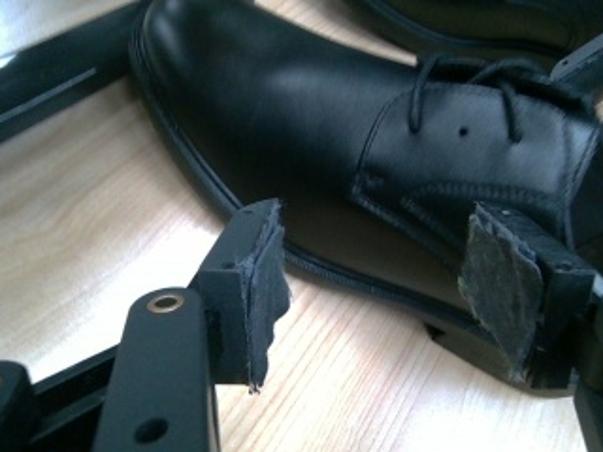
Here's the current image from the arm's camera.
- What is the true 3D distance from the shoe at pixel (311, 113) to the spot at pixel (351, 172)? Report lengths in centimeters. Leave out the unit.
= 2.8
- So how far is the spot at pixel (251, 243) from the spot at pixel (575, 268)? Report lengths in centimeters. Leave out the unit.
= 6.0
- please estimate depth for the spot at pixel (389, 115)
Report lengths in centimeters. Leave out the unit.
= 14.9
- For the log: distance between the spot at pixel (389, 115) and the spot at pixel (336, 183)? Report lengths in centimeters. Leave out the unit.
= 3.2
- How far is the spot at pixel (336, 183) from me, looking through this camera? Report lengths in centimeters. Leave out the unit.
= 15.7
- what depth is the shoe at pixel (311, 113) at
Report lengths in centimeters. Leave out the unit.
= 15.8
